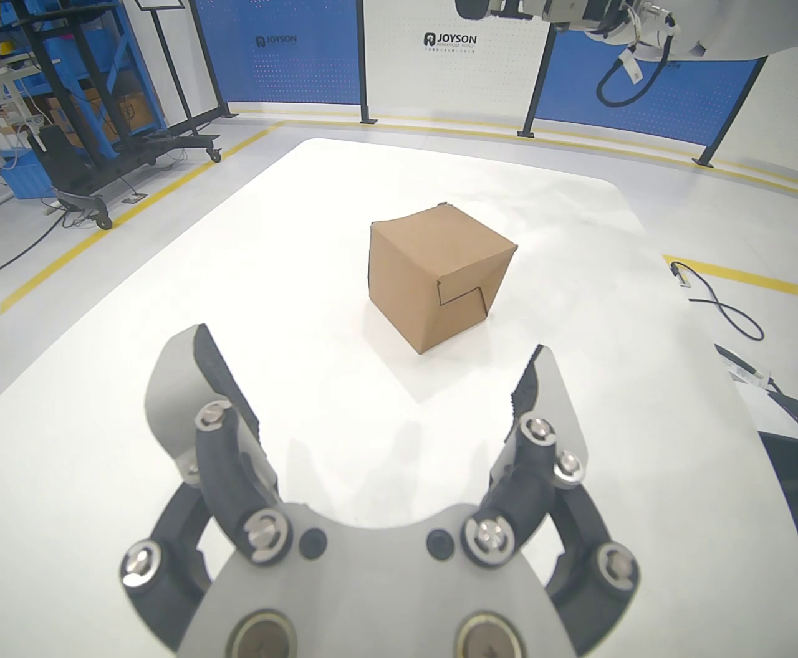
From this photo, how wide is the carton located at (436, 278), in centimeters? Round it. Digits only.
12
